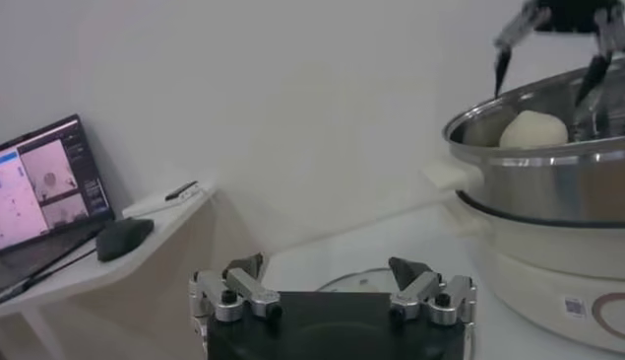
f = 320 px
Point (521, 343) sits 0.353 m from the camera.
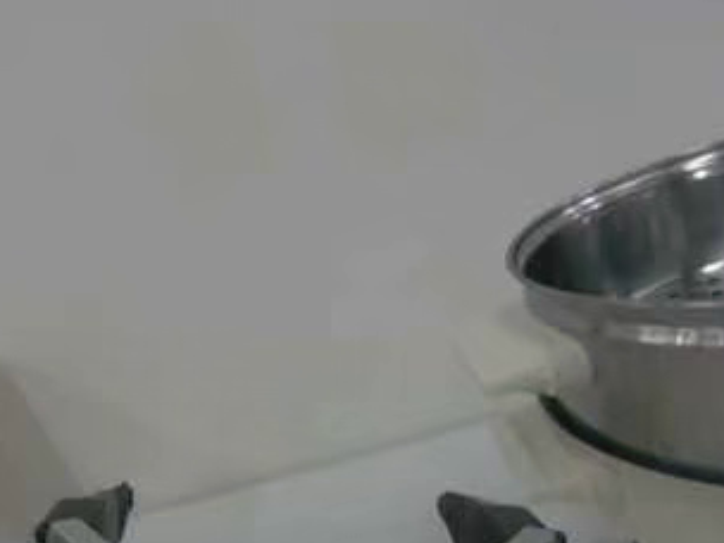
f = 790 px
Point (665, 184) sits 0.498 m from the camera.
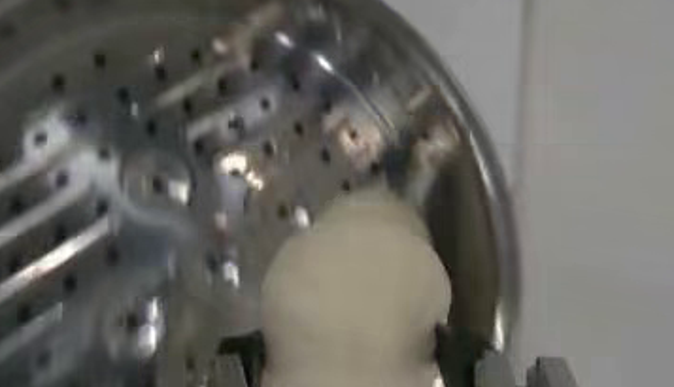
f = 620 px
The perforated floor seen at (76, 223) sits 0.316 m from the camera.
